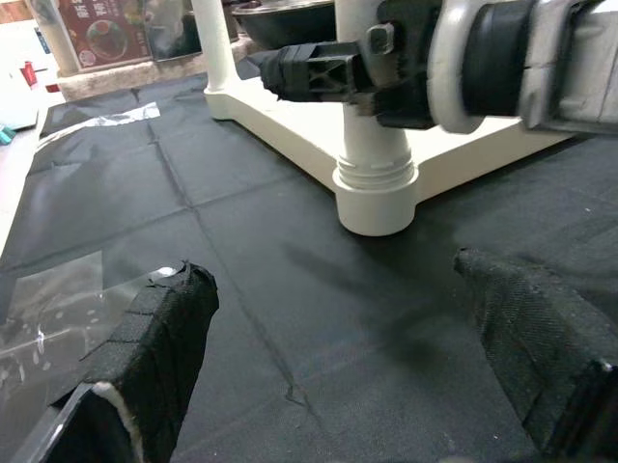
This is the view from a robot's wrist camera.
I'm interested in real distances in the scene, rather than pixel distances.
[INFO] Distance (the spot at column 495, row 424, the spot at column 217, row 36): 48 centimeters.
[INFO] true distance the spot at column 299, row 246 to the spot at column 283, row 136: 15 centimeters.
[INFO] the spot at column 495, row 424 distance from viewpoint: 16 centimeters.
[INFO] depth to the spot at column 217, row 36: 47 centimeters.
[INFO] distance from camera to the spot at column 283, row 136: 38 centimeters.
[INFO] z offset the spot at column 299, row 246 from the spot at column 409, row 384: 9 centimeters.
